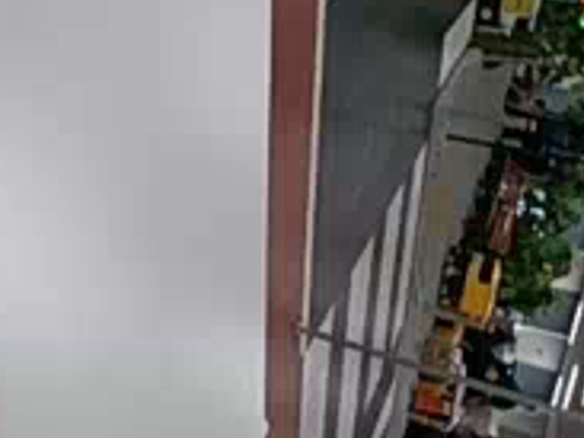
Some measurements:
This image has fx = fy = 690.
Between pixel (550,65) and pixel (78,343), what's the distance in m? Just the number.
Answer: 9.2
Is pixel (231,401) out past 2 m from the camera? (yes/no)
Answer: No.
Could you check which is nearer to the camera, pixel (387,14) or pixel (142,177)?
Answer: pixel (142,177)
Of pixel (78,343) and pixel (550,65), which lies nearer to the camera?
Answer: pixel (78,343)
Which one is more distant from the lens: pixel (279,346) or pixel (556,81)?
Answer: pixel (556,81)
